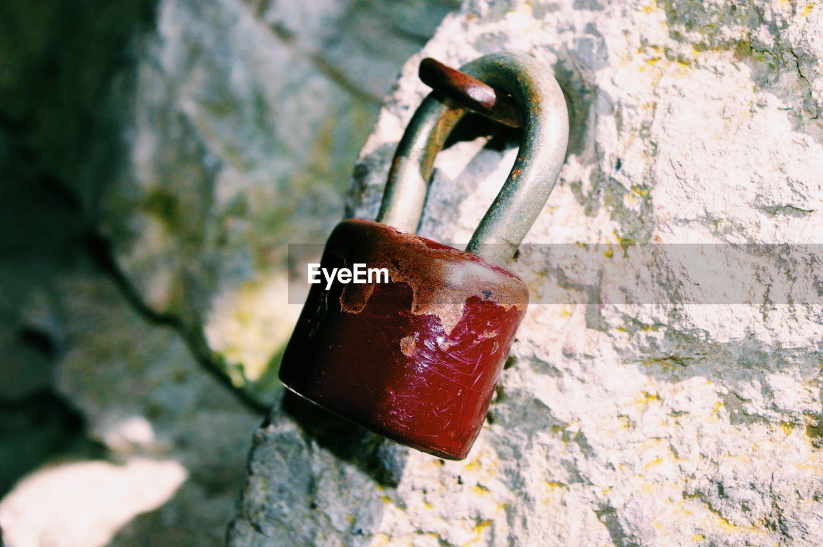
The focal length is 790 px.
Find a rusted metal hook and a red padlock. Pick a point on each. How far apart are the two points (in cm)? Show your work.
Rusted metal hook: at (470, 92), depth ≈ 15.6 cm
Red padlock: at (431, 287), depth ≈ 14.1 cm
Gap across the image ≈ 3.9 cm
Depth gap = 15.6 − 14.1 = 1.5 cm
Straight-line distance = √(gap across the image² + depth gap²) = √(3.9² + 1.5²) = 4.2 cm
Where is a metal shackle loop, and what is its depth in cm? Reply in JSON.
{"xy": [522, 174], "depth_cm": 15.0}
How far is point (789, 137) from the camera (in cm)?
16.0
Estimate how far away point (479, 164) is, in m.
0.178
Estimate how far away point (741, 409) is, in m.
0.163
